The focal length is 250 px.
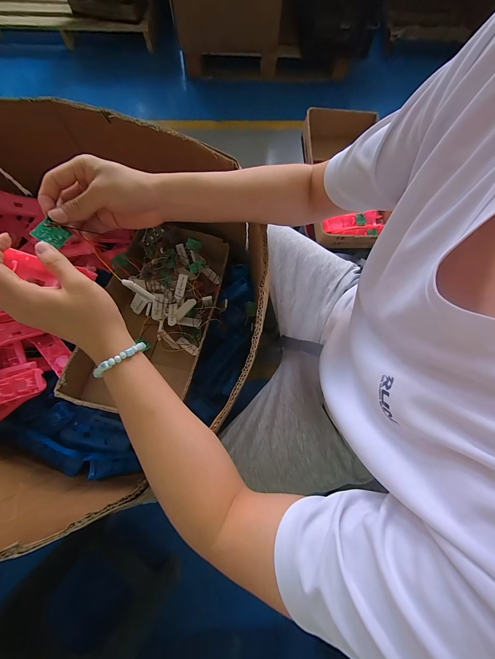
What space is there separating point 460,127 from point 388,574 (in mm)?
296

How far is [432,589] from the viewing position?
12.2cm

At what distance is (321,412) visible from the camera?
0.437 metres

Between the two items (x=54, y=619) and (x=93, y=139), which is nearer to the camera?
(x=93, y=139)

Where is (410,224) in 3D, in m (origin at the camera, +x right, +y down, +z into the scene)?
(0.154, -0.099, 0.235)

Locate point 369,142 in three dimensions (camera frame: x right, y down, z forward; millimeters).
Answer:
(131, -200, 267)

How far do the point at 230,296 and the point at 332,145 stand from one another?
63.3cm

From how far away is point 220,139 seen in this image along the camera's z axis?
4.994 feet

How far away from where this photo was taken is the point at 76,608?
24.39 inches

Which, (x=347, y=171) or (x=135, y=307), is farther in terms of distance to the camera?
(x=135, y=307)

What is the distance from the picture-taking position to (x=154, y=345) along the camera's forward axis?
21.37 inches

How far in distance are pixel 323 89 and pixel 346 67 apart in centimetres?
14.6

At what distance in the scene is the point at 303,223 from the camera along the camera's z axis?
15.71 inches

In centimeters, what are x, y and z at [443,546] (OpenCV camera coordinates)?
(9.7, 10.7, 12.3)

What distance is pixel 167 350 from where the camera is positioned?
1.772 ft

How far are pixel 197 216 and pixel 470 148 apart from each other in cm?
27.1

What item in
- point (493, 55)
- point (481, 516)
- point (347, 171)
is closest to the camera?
point (481, 516)

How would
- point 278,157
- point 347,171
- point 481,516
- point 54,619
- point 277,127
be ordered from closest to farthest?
point 481,516
point 347,171
point 54,619
point 277,127
point 278,157

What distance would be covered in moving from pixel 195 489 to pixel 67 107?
24.83 inches

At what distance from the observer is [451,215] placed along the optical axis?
187mm

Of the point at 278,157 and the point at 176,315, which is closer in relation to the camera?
the point at 176,315

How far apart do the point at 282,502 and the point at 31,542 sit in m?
0.268

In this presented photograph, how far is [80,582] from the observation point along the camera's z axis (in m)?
0.665
